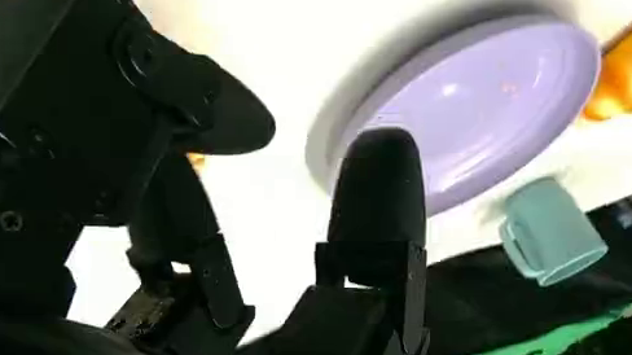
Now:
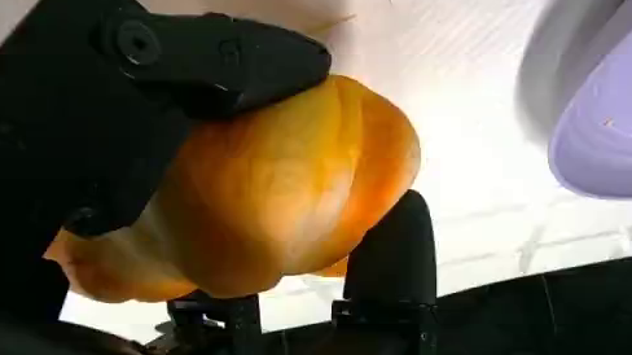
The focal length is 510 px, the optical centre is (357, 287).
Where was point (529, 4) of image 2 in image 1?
[301, 115]
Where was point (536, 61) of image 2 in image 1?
[313, 143]
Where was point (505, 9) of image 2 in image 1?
[288, 118]
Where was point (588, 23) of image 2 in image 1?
[337, 122]
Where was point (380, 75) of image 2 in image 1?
[217, 159]
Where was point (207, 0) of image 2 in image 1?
hidden
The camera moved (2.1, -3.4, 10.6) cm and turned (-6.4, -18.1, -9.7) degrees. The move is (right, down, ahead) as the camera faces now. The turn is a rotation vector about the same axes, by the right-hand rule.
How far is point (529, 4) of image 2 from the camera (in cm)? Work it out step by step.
In image 1: (301, 115)
Lens distortion: small
Without the rotation = (301, 115) rotated by (6.4, 18.1, 9.7) degrees = (502, 50)
Disparity in y = 50 - 4 = 46 px
Pixels from centre = 50 - 287 = -237 px
Depth = (focal length · move down - pixels from centre · move ahead) / disparity = (510 · (-3.4) - (-237) · 10.6) / 46 = (-1734 - (-2512.2)) / 46 = 778.2 / 46 = 16.9 cm
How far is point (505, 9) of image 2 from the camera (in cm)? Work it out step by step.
In image 1: (288, 118)
Lens distortion: small
Without the rotation = (288, 118) rotated by (6.4, 18.1, 9.7) degrees = (487, 53)
Disparity in y = 53 - 9 = 44 px
Pixels from centre = 53 - 287 = -234 px
Depth = (focal length · move down - pixels from centre · move ahead) / disparity = (510 · (-3.4) - (-234) · 10.6) / 44 = (-1734 - (-2480.4)) / 44 = 746.4 / 44 = 17.0 cm
